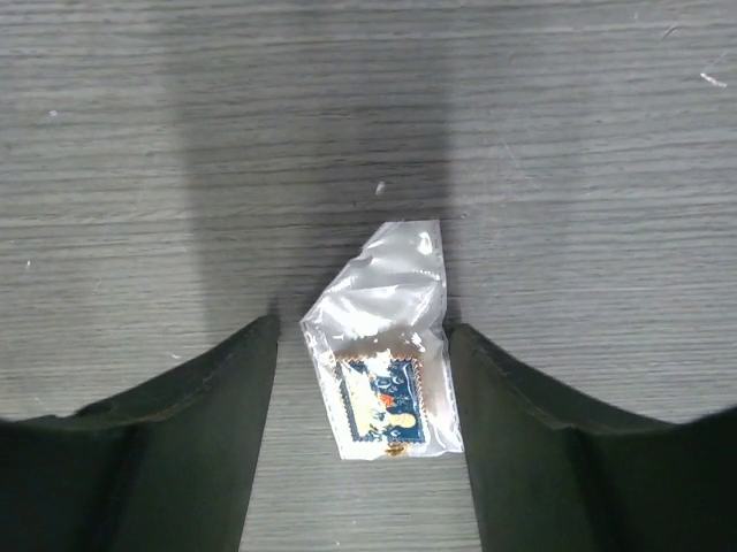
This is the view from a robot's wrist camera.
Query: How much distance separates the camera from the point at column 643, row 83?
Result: It's roughly 4.9 inches from the lens.
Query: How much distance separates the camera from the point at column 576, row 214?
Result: It's roughly 5.4 inches from the lens.
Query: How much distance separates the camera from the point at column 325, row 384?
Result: It's roughly 5.9 inches from the lens.
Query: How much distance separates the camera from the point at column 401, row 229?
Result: It's roughly 5.4 inches from the lens.
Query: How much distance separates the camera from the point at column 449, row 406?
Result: It's roughly 6.0 inches from the lens.
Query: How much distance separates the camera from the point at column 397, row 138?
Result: It's roughly 5.1 inches from the lens.
